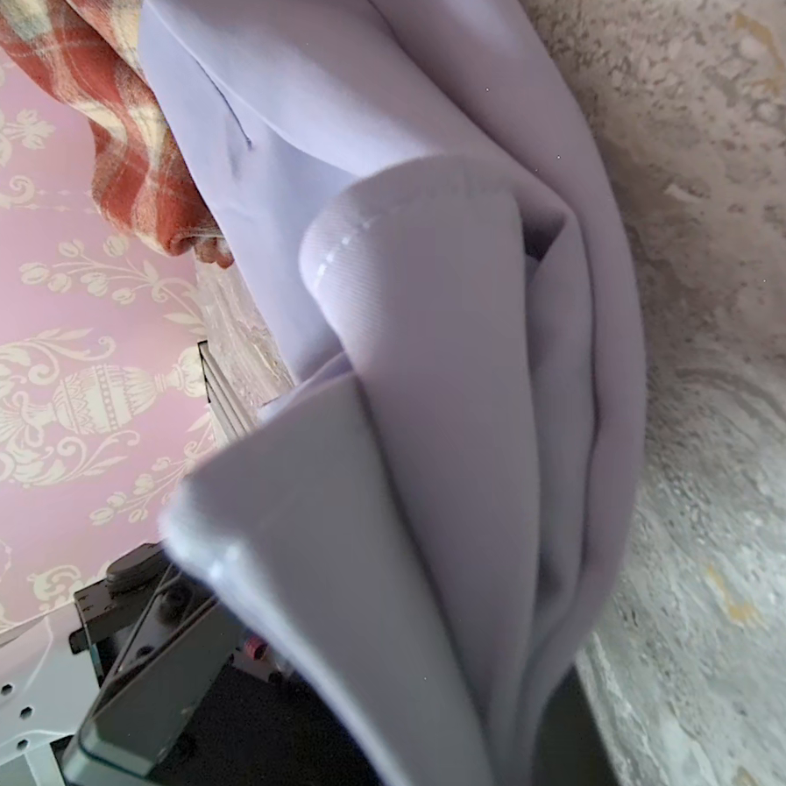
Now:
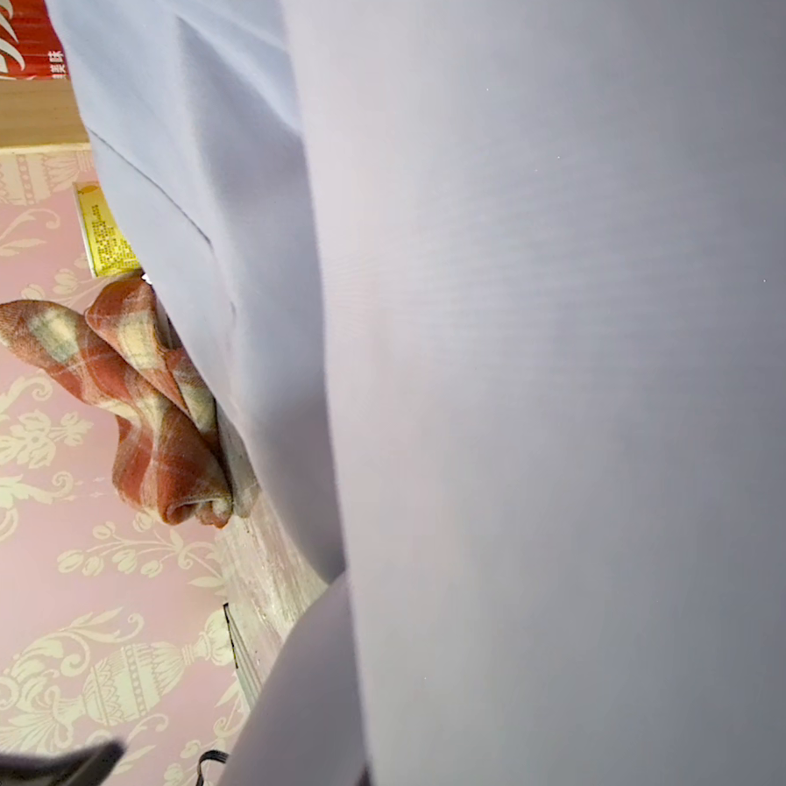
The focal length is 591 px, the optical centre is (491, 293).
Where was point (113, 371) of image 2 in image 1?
[99, 64]
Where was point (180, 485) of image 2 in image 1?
[189, 215]
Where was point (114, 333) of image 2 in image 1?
[104, 15]
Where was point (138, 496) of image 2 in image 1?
[128, 218]
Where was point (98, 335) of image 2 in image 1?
[80, 13]
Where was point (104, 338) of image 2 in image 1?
[88, 20]
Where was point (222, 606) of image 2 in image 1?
[197, 344]
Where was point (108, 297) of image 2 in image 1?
out of view
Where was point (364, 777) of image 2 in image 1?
moved
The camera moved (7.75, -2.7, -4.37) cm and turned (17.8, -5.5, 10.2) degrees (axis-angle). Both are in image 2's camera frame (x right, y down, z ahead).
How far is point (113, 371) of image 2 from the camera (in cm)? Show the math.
In image 1: (99, 64)
Lens distortion: small, but non-square pixels can throw off triangulation
Depth by eye ≈ 50.8 cm
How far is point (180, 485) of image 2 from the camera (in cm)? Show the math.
In image 1: (189, 215)
Lens distortion: small, but non-square pixels can throw off triangulation
Depth by eye ≈ 46.3 cm
